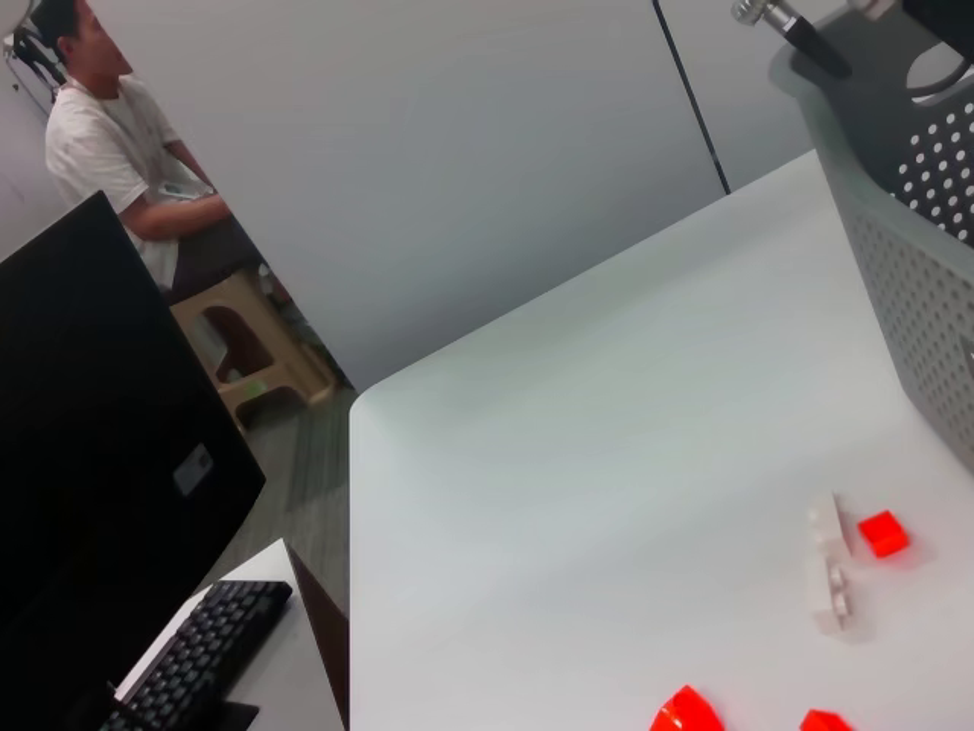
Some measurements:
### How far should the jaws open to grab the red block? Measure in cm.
1.7 centimetres.

